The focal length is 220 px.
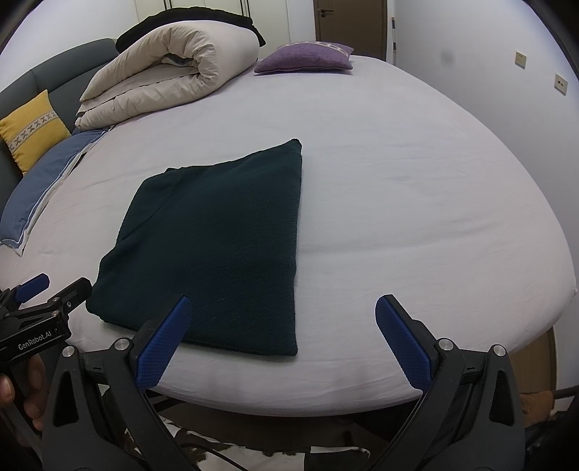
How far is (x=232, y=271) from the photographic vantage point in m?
0.225

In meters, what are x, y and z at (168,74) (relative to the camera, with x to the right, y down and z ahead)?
(-0.439, -0.608, 0.609)

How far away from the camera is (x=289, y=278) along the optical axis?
0.214 metres

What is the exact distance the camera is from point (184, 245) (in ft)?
0.829

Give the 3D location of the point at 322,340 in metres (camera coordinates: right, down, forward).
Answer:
(0.033, 0.093, 0.181)

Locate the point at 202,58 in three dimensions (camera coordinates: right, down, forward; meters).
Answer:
(-0.260, -0.559, 0.519)

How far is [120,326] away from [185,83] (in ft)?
2.497

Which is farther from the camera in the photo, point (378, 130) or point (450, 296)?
point (378, 130)

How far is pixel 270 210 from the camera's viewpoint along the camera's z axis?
0.272m

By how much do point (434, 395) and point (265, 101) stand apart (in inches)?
25.92

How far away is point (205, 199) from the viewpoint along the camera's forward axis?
30.1 cm

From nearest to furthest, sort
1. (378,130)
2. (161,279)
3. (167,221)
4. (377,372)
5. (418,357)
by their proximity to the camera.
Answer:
(418,357) → (377,372) → (161,279) → (167,221) → (378,130)

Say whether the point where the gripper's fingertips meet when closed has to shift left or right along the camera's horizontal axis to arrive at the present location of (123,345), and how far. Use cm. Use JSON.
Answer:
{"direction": "left", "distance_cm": 6.7}

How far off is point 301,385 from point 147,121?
86.4cm

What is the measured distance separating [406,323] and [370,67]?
3.771 feet

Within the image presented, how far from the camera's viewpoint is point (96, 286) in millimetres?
224

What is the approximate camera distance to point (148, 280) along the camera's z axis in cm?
22.5

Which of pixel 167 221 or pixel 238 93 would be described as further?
pixel 238 93

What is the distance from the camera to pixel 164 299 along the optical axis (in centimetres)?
20.8

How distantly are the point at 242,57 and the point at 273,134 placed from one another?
0.641m

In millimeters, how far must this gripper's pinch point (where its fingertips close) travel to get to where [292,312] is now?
72

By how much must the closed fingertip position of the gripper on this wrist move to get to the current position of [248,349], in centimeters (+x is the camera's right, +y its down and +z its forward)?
(-3.2, 6.2, 4.6)

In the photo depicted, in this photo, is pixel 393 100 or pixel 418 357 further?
pixel 393 100

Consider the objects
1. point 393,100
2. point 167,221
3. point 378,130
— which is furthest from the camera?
point 393,100

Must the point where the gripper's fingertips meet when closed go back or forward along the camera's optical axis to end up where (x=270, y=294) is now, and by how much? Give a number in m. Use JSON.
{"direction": "forward", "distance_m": 0.077}

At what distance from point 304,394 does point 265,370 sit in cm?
4.0

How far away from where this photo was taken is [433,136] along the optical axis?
0.369 meters
